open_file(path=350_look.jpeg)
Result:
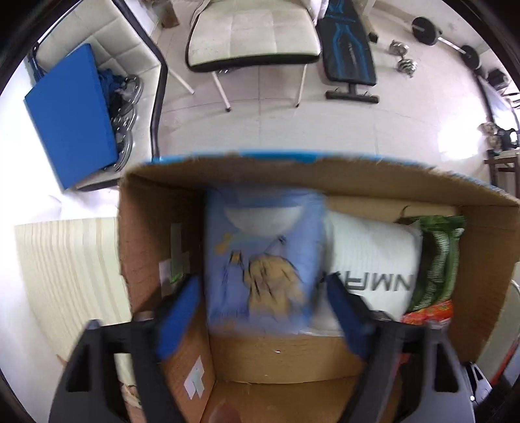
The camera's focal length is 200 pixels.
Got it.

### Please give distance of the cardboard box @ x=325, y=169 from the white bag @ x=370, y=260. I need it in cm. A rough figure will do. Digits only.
8

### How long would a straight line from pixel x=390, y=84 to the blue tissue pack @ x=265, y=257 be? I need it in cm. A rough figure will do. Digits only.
128

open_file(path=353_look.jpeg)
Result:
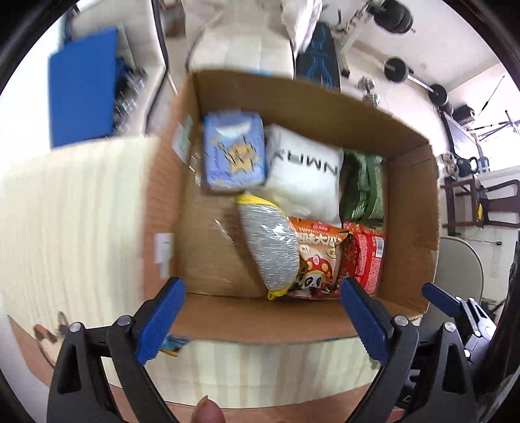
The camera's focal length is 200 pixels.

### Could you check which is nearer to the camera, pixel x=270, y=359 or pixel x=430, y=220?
pixel x=430, y=220

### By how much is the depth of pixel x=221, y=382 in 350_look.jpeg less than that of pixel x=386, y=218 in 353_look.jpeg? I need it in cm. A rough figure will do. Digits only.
10

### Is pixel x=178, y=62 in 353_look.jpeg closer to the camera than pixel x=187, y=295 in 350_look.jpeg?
No.

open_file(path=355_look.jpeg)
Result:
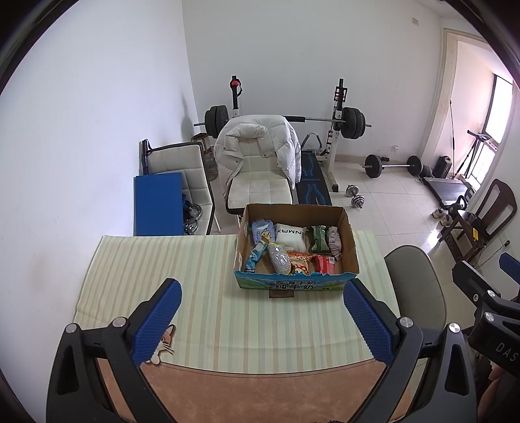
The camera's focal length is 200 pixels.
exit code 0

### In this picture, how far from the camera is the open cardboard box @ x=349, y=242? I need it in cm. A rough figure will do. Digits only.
56

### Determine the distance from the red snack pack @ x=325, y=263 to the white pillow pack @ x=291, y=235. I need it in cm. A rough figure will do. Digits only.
14

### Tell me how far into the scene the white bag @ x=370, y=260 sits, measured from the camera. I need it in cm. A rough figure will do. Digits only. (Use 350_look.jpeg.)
12

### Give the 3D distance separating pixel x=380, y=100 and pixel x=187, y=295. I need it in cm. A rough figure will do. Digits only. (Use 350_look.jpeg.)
121

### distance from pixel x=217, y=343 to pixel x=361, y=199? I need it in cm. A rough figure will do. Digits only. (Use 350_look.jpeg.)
21

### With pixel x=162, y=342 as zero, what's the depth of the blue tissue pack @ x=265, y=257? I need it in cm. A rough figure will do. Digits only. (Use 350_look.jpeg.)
7

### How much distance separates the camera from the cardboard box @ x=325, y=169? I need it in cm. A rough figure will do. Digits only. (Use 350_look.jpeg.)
8

